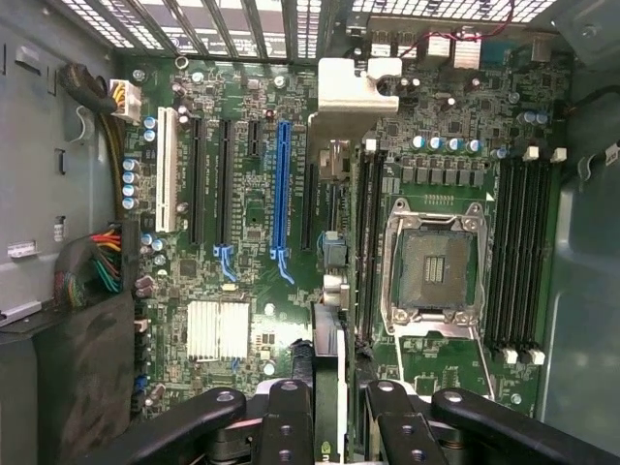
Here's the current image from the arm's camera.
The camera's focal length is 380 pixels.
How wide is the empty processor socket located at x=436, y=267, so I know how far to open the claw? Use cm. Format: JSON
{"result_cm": 5.0}
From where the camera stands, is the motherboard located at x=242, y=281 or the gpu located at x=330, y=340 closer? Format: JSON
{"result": "gpu"}
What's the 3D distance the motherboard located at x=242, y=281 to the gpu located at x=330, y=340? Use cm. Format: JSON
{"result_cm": 15.6}
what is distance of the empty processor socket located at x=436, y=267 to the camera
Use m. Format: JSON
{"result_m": 0.284}
